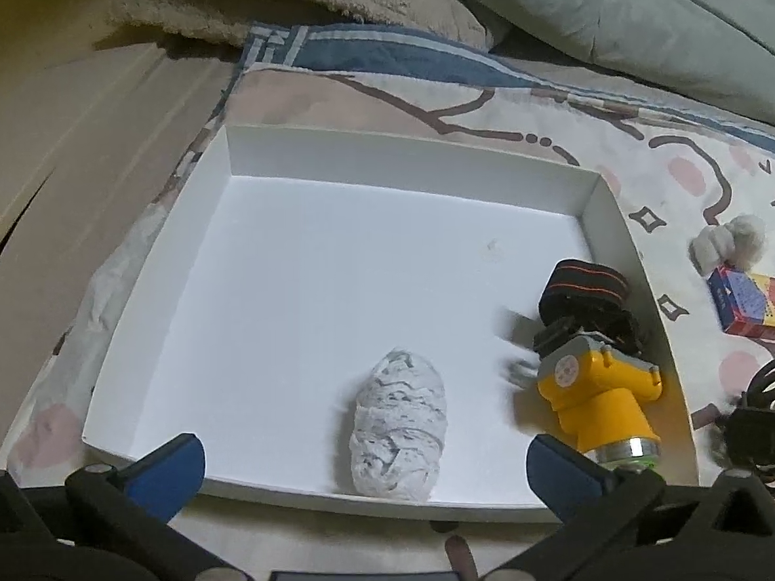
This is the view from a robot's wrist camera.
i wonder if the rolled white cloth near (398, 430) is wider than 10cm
No.
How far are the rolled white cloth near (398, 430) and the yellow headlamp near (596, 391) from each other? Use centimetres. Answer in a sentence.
The 3D distance between the rolled white cloth near (398, 430) and the yellow headlamp near (596, 391) comes to 11.1cm.
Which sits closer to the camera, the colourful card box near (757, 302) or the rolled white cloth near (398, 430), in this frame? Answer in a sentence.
Of the rolled white cloth near (398, 430) and the colourful card box near (757, 302), the one nearer the lens is the rolled white cloth.
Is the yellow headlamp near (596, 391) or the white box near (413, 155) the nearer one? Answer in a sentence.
In the depth comparison of the yellow headlamp near (596, 391) and the white box near (413, 155), the closer one is the yellow headlamp.
